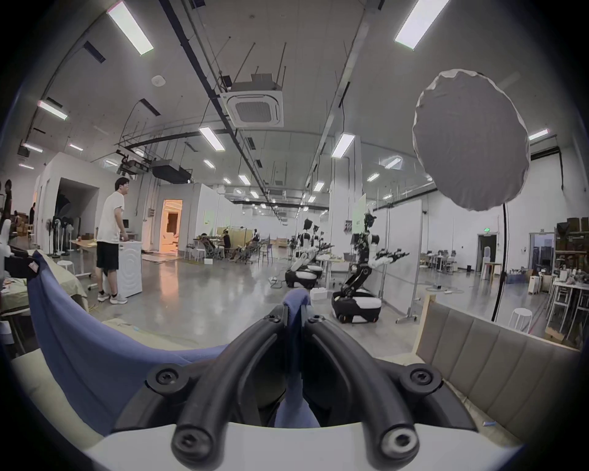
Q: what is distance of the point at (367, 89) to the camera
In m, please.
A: 3.43 metres
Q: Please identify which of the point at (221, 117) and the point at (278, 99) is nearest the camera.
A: the point at (278, 99)
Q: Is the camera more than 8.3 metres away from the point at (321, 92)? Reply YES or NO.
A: NO
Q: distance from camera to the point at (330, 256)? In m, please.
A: 3.72 metres
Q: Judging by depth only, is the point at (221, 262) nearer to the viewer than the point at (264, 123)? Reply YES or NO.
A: NO
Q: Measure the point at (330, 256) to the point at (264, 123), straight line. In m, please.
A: 3.10 metres
